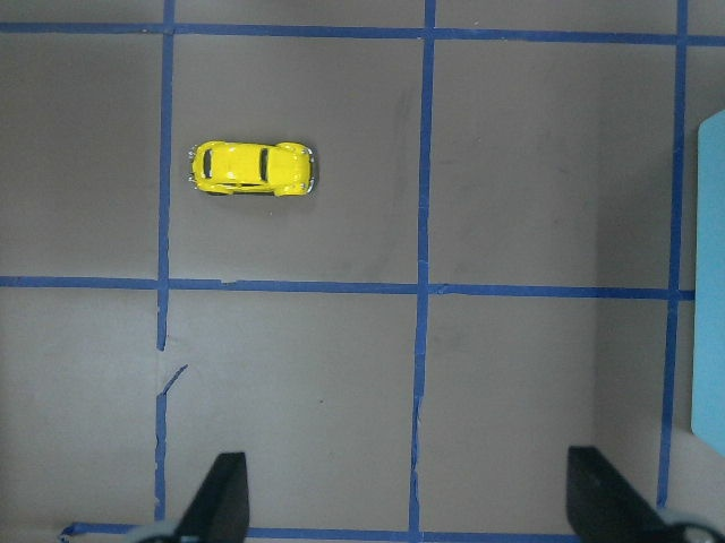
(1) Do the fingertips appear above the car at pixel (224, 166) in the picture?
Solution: no
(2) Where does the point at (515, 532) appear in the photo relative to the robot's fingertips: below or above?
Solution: below
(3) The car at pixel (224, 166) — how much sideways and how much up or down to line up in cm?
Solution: 13.8 centimetres left and 12.2 centimetres up
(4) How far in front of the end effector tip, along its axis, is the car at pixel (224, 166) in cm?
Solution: 31.9 centimetres
